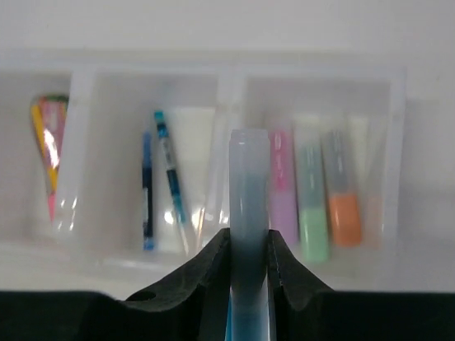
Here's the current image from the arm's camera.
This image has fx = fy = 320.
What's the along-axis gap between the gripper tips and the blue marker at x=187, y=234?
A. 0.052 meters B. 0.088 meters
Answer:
B
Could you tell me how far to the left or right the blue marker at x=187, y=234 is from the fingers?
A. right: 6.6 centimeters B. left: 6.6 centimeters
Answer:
B
